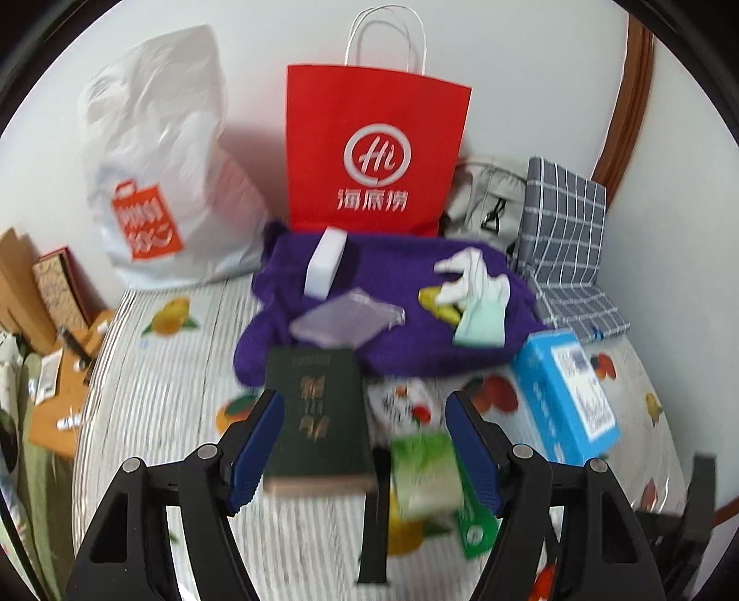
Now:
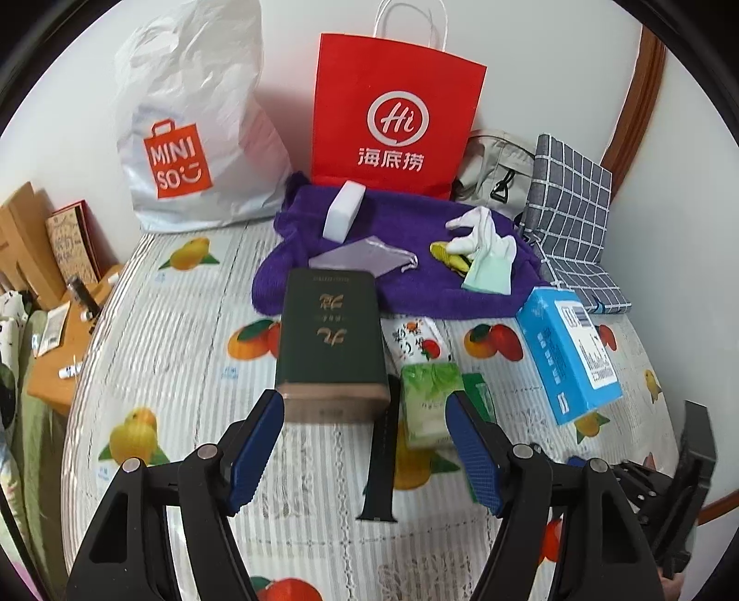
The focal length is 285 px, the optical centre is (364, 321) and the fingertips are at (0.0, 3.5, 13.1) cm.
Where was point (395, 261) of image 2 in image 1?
[381, 320]
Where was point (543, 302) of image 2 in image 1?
[539, 352]
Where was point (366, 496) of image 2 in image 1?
[361, 562]
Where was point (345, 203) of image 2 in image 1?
[325, 257]
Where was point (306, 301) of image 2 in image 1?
[286, 387]
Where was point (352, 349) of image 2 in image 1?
[335, 440]
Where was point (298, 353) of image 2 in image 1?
[282, 444]
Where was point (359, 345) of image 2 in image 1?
[342, 435]
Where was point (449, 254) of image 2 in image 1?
[438, 307]
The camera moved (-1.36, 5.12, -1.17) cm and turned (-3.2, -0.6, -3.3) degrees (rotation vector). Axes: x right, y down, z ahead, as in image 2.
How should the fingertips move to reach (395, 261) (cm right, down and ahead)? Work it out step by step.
Match in image 1: (381, 320)
Lens distortion: small
Without the rotation = (381, 320) rotated by (3.2, 0.6, 3.3) degrees = (385, 305)
Shift in y = 305 - 261 = 44 px
Pixels from centre = 305 - 321 = -16 px
Depth = (focal length × move down - pixels from centre × move ahead) / shift = (285 × 5.12 - (-16) × (-1.17)) / 44 = (1459.2 - 18.72) / 44 = 1440.48 / 44 = 32.7 cm
Right of the camera = (x - centre x) × depth / focal length = (395 - 364) × 32.7 / 285 = 3.6 cm
Down from the camera = (y - centre y) × depth / focal length = (261 - 321) × 32.7 / 285 = -6.9 cm
From the fingertips = (right, down, depth) - fingertips = (3.6, -6.9, 32.7) - (0.0, 3.5, 13.1) = (3.6, -10.4, 19.6) cm
Between the fingers? no
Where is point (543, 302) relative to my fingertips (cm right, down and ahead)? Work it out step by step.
Match in image 1: (539, 352)
Lens distortion: too large to triangulate
Estimated depth ≈ 27.8 cm
Right of the camera ≈ 20.4 cm
Down from the camera ≈ -2.1 cm
From the fingertips = (right, down, depth) - fingertips = (20.4, -2.1, 27.8) - (0.0, 3.5, 13.1) = (20.4, -5.6, 14.7) cm
Between the fingers? no
